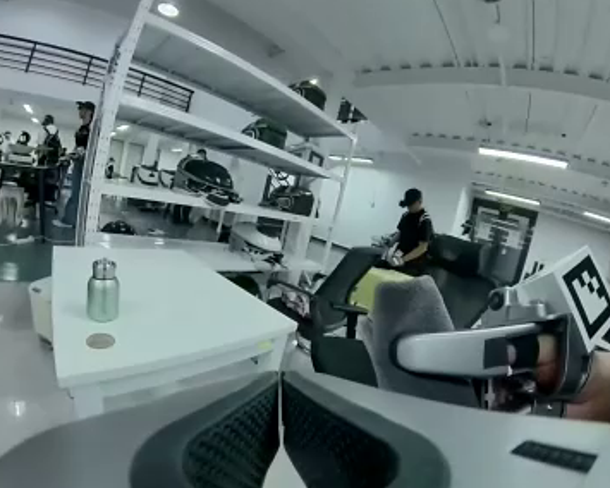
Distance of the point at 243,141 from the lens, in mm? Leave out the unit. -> 1448
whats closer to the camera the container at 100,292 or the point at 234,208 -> container at 100,292
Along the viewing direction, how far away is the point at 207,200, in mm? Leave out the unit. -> 1355
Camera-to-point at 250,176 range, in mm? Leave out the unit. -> 5177
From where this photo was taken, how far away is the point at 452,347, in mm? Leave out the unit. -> 151
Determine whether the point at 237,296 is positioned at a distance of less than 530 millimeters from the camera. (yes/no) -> no
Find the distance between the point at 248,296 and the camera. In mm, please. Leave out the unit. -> 860
